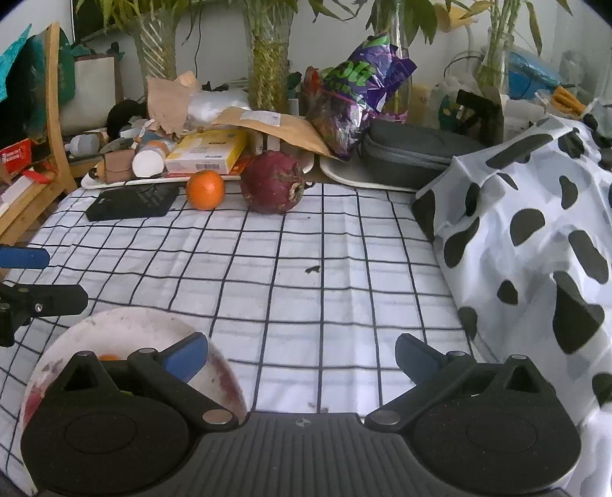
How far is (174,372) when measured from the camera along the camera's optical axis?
9.4cm

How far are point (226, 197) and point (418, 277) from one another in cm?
26.3

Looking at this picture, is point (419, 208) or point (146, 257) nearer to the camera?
point (146, 257)

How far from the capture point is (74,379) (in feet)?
0.198

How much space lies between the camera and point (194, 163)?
0.394 metres

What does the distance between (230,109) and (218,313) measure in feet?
1.143

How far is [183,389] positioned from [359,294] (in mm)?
212

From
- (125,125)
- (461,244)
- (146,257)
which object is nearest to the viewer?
(461,244)

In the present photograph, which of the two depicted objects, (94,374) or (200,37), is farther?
(200,37)

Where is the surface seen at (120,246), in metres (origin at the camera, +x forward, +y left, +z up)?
(0.303, 0.225, 0.024)

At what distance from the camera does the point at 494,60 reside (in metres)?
0.366

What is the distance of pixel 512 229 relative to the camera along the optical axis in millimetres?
238

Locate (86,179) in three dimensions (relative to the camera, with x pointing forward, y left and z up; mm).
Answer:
(405, 403, 162)

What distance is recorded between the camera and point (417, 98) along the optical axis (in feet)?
1.853

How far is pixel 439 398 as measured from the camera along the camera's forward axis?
2.45 inches

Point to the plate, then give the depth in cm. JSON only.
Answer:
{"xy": [126, 328], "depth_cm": 20.4}

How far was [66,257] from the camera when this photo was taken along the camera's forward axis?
28.5 cm

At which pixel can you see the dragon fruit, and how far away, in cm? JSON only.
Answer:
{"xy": [274, 181], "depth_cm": 30.1}

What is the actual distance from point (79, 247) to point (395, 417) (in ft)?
1.339
